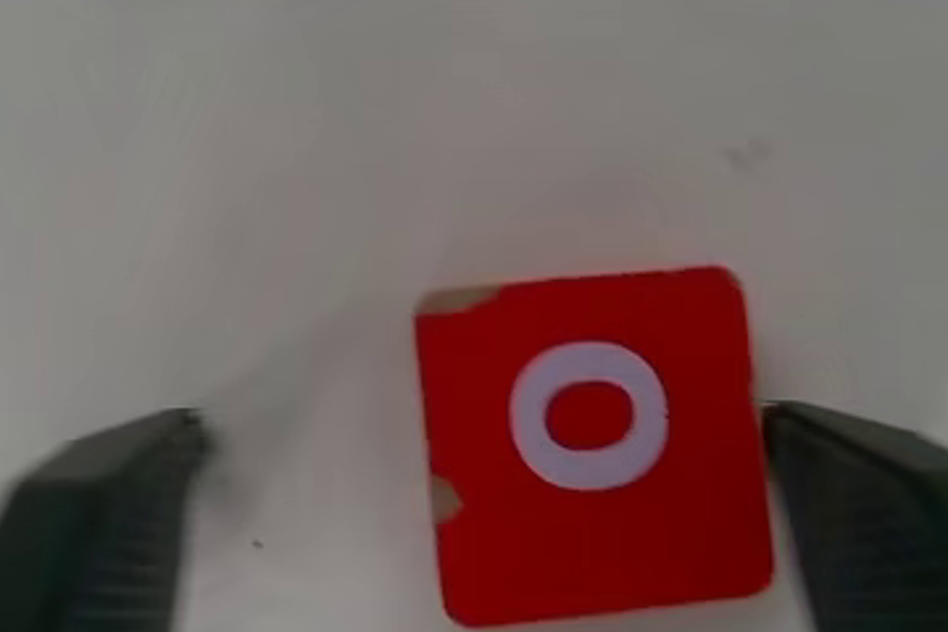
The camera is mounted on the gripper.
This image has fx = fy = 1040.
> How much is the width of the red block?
31 mm
